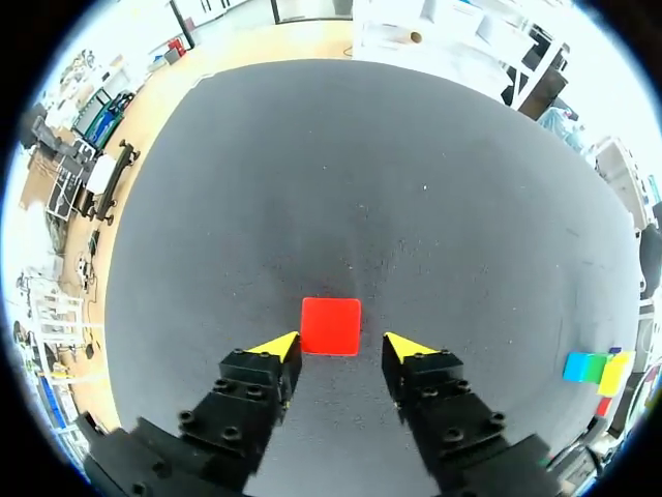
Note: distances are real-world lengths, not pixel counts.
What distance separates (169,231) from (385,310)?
0.179m

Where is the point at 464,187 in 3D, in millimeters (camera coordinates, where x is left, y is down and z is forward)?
(-100, -53, 151)

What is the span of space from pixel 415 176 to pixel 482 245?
0.243 feet

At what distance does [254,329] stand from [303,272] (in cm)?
5.0

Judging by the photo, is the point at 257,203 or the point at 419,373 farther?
the point at 257,203

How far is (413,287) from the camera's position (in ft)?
0.439

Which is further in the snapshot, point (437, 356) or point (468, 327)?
point (468, 327)

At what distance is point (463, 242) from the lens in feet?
0.461

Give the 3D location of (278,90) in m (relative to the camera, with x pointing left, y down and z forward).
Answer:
(0.065, -0.170, 0.174)

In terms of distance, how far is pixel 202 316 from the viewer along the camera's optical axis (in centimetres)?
12.8

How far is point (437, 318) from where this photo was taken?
0.129m

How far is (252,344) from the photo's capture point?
125mm

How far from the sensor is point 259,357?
78 mm

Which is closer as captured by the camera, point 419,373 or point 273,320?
point 419,373

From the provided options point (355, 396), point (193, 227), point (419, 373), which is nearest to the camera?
point (419, 373)

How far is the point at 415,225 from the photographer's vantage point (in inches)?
5.62

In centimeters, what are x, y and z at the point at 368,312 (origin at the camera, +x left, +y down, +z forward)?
(-1.7, 3.6, 13.0)

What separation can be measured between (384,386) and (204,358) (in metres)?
0.127

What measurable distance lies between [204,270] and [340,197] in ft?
0.364

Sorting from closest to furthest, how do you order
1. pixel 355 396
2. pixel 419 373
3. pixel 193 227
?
pixel 419 373 → pixel 355 396 → pixel 193 227

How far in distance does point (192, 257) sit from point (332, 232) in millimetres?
106

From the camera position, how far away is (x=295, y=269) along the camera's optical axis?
0.444ft

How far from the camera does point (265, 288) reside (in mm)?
133
